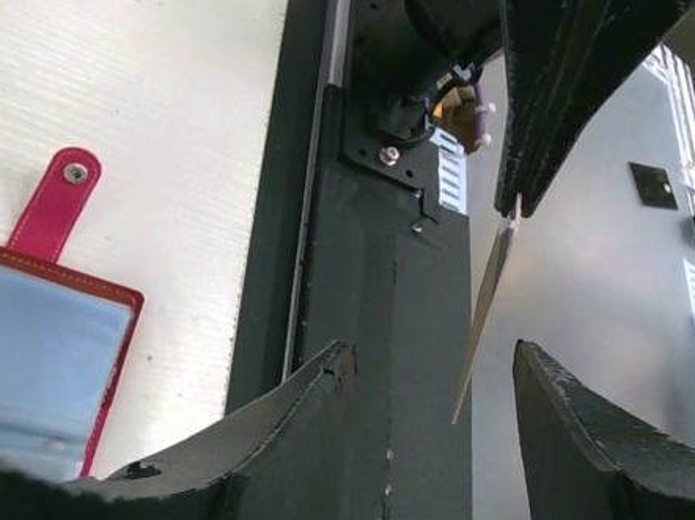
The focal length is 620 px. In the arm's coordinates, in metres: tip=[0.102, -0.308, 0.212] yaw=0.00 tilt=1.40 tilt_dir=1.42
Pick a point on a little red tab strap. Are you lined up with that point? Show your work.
Little red tab strap: at (52, 211)
Spot straight below the gripper: (152, 462)
Gap right in the image: about -0.069 m
Gap up in the image: about 0.104 m
Image right, in the arm's axes = (cos(yaw), sin(yaw)) = (cos(0.00), sin(0.00)) = (1.000, 0.000)
Image up, in the arm's axes = (-sin(yaw), cos(yaw)) = (0.000, 1.000)
Move = gap right * image right + gap up * image up = -0.069 * (1.000, 0.000) + 0.104 * (0.000, 1.000) = (-0.069, 0.104) m
Target = tip + move = (0.102, -0.308) + (-0.069, 0.104) = (0.033, -0.204) m
Length of the move = sqrt((-0.069)^2 + 0.104^2) = 0.125 m
Lined up (within 0.02 m)? 0.125 >= 0.02, so no
